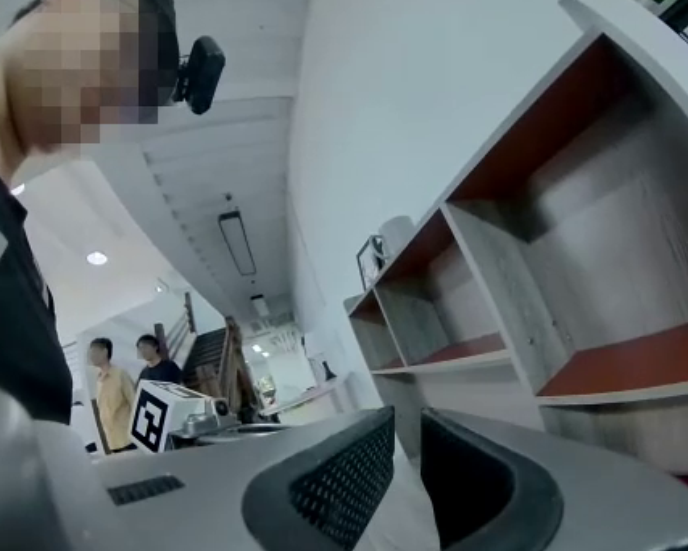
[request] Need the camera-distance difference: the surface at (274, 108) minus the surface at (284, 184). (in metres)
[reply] -0.77 m
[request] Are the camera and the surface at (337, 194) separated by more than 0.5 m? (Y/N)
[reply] Y
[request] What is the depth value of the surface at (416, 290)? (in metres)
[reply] 0.58 m
